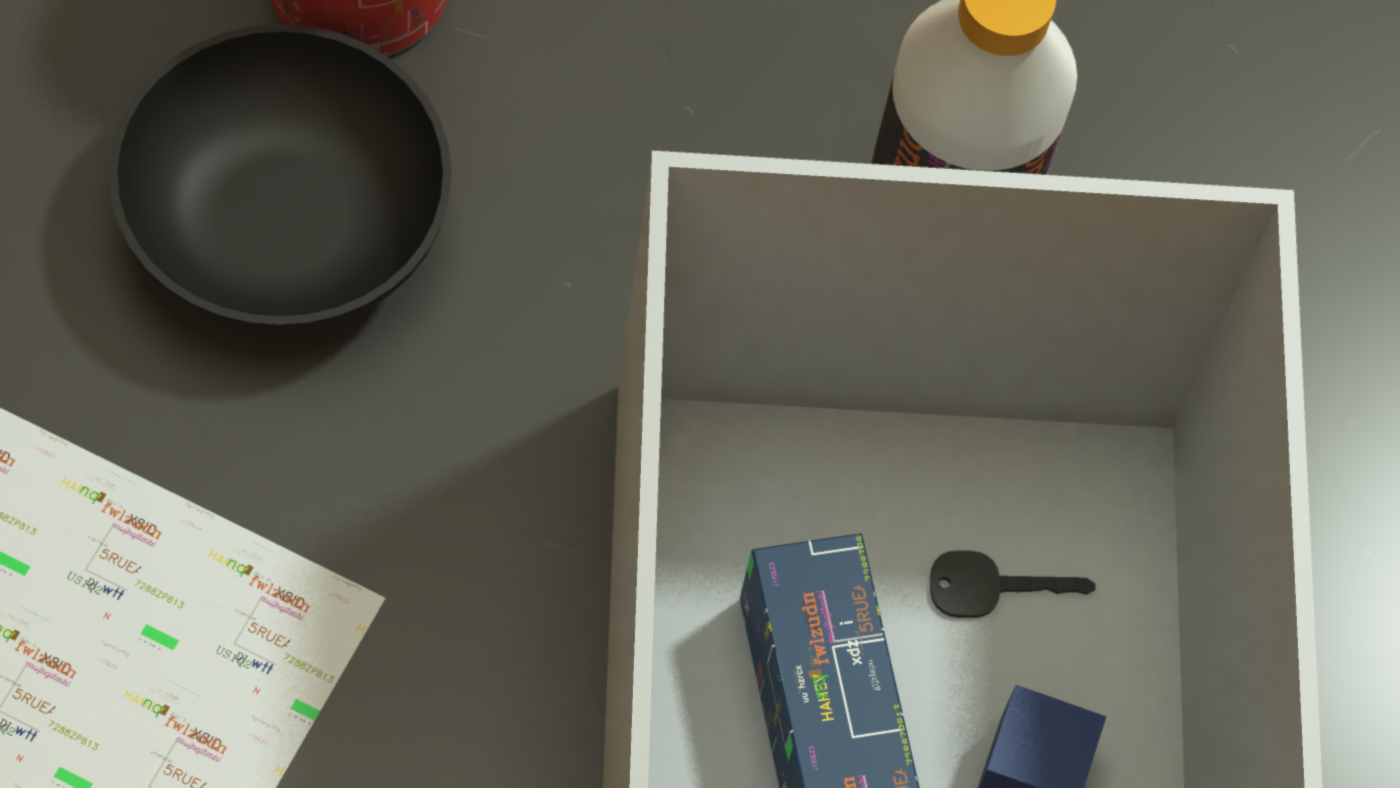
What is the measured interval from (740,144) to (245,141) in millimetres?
177

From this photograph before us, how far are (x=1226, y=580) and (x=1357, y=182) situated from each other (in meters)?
0.221

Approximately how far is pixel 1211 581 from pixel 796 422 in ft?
0.528

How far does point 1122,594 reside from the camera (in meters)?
1.281

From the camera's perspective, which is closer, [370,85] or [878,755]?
[878,755]

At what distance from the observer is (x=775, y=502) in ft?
4.218

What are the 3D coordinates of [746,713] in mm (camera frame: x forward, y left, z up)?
(1252, -16, -107)

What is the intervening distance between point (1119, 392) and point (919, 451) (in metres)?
0.072

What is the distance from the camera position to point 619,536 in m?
1.224

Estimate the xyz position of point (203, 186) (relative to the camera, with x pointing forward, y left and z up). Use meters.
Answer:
(1.319, 0.175, 0.073)

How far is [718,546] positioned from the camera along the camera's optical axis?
1.277 meters

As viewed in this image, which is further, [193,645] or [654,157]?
[193,645]

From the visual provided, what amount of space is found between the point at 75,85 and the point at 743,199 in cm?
29.6

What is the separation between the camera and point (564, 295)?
1316 mm

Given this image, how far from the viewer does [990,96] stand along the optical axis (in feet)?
4.000

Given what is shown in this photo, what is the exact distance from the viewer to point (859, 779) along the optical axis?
3.928ft

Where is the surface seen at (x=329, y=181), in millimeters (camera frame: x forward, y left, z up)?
(1323, 131, 75)

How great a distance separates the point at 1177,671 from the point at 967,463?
10.2 cm

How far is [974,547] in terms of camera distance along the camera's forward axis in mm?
1285

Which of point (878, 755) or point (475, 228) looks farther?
point (475, 228)

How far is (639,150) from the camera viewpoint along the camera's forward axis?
4.408ft
